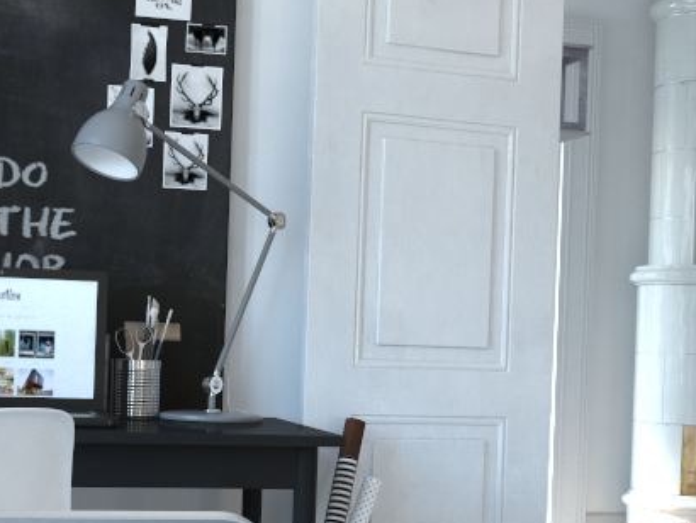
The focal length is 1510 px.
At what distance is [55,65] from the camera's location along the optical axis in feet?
11.5

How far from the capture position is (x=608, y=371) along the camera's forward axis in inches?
282

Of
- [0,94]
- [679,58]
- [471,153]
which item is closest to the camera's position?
[0,94]

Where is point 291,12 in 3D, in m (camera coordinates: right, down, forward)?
(-0.14, -0.60, 3.71)

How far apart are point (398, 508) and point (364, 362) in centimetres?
36

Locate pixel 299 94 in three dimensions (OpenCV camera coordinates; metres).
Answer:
(-0.12, -0.41, 3.71)

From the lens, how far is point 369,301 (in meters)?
3.58

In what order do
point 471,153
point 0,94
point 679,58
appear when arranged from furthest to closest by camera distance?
point 679,58
point 471,153
point 0,94

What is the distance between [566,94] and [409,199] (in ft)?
6.23

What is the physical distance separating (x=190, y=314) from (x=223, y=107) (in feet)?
1.63

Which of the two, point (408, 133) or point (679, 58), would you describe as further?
point (679, 58)

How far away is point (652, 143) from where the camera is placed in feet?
23.2

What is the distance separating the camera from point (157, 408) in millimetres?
3290

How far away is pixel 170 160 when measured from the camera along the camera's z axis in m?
3.56

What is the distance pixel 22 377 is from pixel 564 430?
4295mm

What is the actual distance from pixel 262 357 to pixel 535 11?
1.10 meters

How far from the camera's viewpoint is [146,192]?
3.54m

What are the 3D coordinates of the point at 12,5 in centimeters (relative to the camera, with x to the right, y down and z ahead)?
(-77, -58, 348)

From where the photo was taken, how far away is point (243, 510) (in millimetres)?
3418

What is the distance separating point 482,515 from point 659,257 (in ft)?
11.4

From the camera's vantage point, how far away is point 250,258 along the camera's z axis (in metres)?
3.66

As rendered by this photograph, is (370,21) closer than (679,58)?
Yes

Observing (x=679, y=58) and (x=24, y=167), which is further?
(x=679, y=58)
